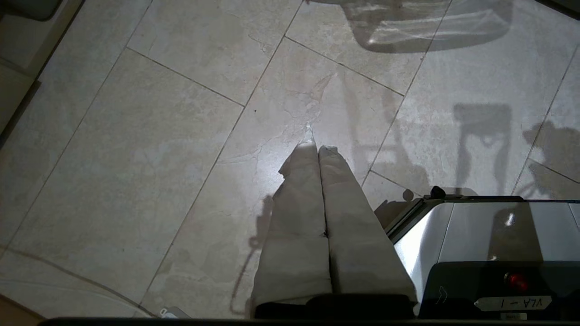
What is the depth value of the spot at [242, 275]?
Somewhere near 27.3 in.

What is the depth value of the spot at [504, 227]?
Somewhere near 17.8 in.

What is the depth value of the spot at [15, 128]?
Somewhere near 28.1 in.

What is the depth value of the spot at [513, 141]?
Somewhere near 28.3 in.

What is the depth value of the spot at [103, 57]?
Somewhere near 28.6 in.

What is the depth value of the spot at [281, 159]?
Somewhere near 28.4 in.

